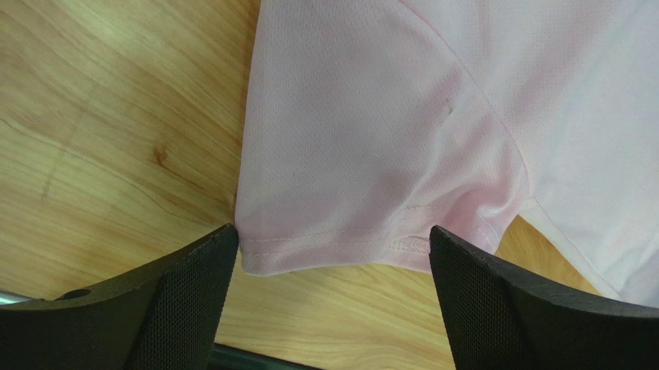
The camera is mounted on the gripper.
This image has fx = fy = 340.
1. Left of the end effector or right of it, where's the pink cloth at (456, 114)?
right
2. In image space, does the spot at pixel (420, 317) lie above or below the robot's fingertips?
below
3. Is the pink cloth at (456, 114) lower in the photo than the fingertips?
no
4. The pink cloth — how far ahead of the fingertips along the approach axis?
roughly 4.8 cm
